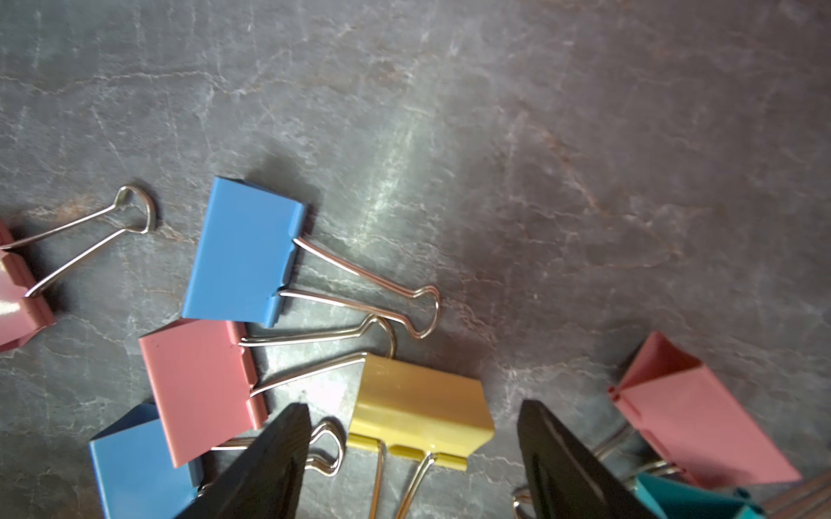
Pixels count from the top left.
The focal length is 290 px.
### How far are the fingers' ends from the blue clip seen at (145, 489)?
13.3 cm

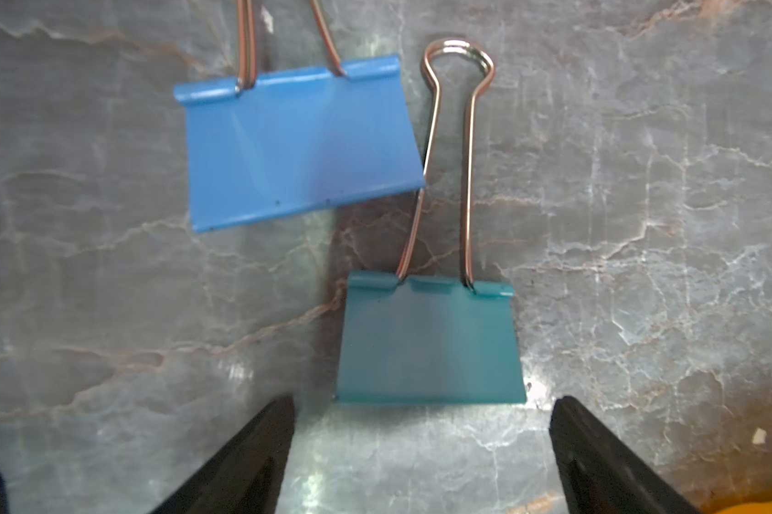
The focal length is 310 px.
### How far are the fingers' ends from the blue binder clip seen at (429, 337)?
2.6 cm

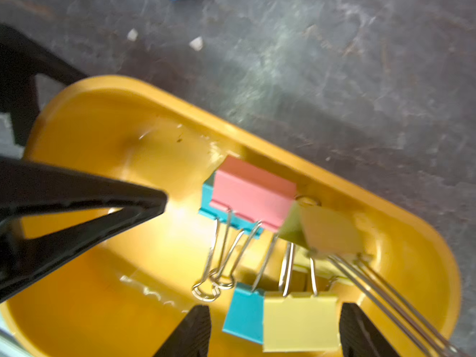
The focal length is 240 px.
### How far are the fingers' ends from the blue clip seen at (236, 225)?
10.0 cm

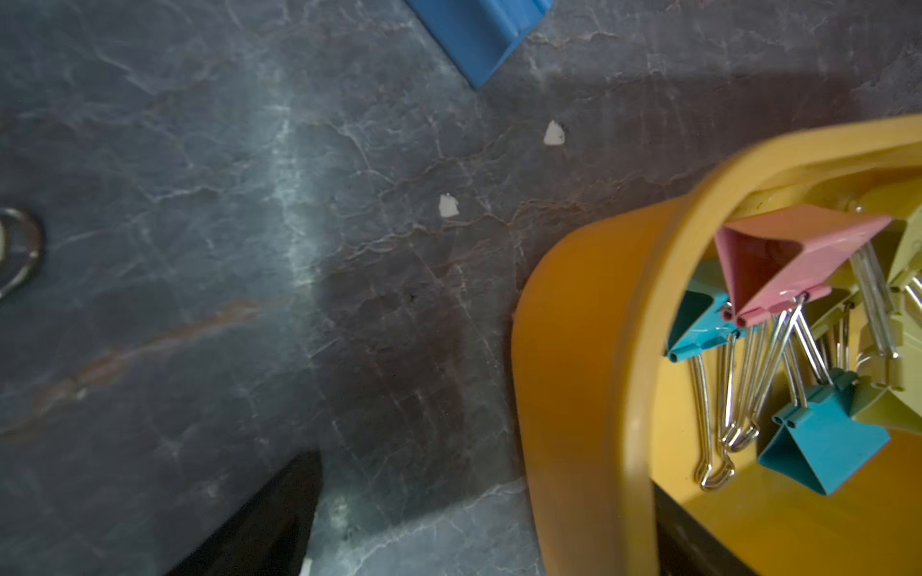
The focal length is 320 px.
### How far are the fingers' ends from the blue clip seen at (478, 29)?
11.8 cm

